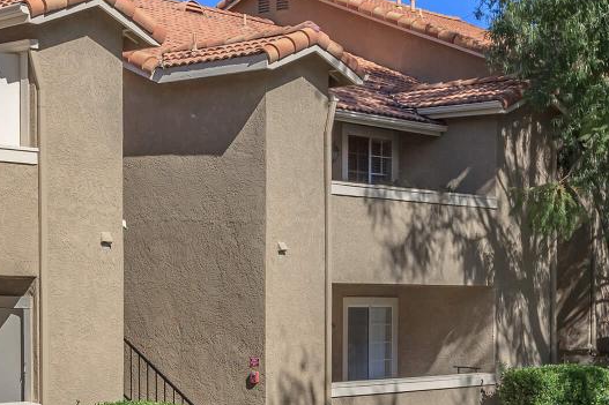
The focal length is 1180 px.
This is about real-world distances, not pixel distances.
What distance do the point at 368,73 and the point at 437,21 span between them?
3.47 m

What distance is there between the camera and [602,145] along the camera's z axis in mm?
19650

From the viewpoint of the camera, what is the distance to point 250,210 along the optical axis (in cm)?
1747

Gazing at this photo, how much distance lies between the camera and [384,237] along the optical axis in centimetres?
1949

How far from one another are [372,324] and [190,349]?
502 cm

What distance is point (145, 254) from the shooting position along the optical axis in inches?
743

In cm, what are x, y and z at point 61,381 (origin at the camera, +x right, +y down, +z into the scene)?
(-294, 219, 1464)

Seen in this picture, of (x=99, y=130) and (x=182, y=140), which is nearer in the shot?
(x=99, y=130)

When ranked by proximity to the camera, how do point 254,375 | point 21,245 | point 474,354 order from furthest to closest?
point 474,354 → point 254,375 → point 21,245

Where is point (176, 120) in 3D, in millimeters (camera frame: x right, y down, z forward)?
(-1954, -1249, 18661)

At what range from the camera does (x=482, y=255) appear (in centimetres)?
2097

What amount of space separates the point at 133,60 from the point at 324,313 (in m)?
4.98

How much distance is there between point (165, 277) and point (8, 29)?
503 centimetres

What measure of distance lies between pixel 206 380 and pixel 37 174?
469cm

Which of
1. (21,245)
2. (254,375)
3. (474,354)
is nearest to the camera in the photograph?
(21,245)

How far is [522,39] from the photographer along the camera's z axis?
67.1 ft

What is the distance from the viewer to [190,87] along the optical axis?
60.9 feet

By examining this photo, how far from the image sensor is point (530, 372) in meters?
20.2

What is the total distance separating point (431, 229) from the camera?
20.2 m

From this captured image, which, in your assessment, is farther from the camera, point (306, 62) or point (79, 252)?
point (306, 62)

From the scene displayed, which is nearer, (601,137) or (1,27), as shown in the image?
(1,27)

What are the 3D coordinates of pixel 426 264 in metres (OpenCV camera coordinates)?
(2.09, 1.06, 20.04)

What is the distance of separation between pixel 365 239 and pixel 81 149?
5.67 meters
